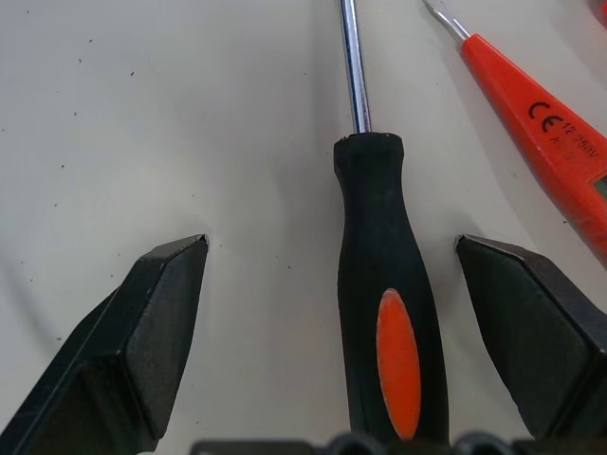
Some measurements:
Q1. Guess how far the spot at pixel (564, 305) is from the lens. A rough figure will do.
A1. 6cm.

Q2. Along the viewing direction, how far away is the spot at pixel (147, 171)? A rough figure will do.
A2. I'd say 11cm.

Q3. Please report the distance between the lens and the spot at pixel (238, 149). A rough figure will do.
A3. Roughly 11cm.

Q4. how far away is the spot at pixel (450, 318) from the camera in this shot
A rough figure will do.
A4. Depth: 10cm.

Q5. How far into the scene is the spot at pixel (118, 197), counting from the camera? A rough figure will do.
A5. Its depth is about 11cm.

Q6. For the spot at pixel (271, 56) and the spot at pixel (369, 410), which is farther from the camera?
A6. Looks like the spot at pixel (271, 56).

